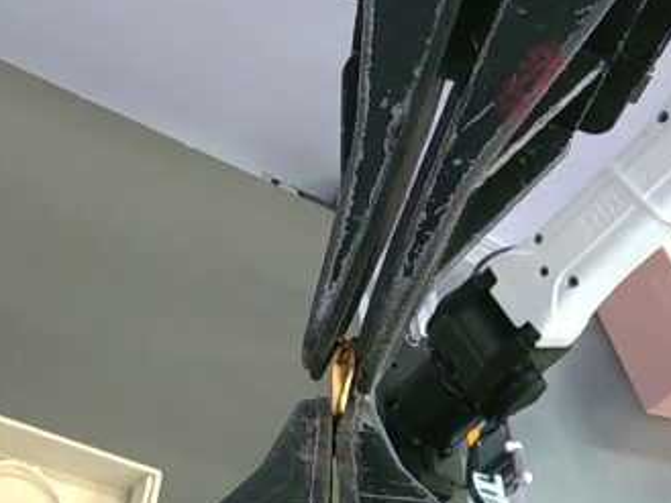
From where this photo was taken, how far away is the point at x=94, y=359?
About 20.0 in
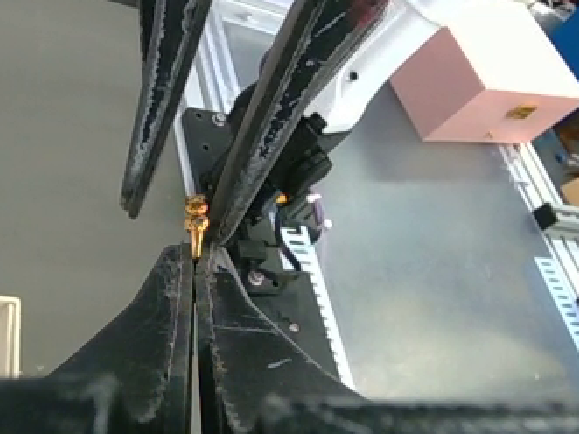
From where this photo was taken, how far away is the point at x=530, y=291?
About 33.1 in
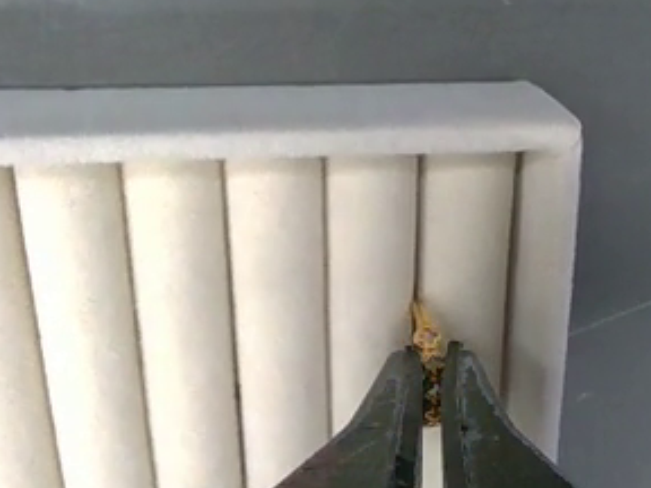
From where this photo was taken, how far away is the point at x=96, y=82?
About 5.7 in
